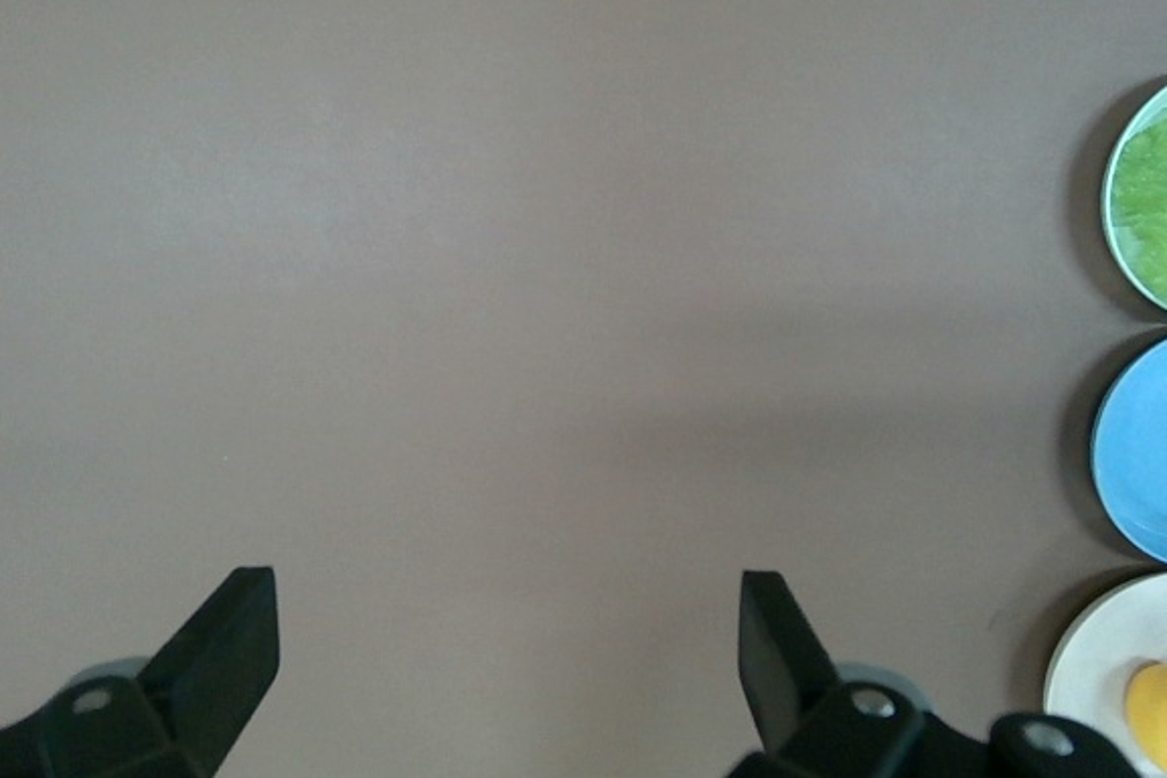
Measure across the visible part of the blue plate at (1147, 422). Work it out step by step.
Real span ≈ 16.2 cm
Edges: (1145, 353), (1145, 552)
Span in pixels = 552 - 353 = 199 px
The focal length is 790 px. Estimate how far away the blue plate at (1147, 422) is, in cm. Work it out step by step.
Distance from the camera = focal length · real span / span in pixels = 790 · 16.2 / 199 = 64.3 cm
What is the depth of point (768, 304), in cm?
62.2
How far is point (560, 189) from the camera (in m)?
0.61
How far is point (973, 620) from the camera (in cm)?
65.0
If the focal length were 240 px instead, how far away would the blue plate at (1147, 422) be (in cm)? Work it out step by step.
Distance from the camera = focal length · real span / span in pixels = 240 · 16.2 / 199 = 19.5 cm
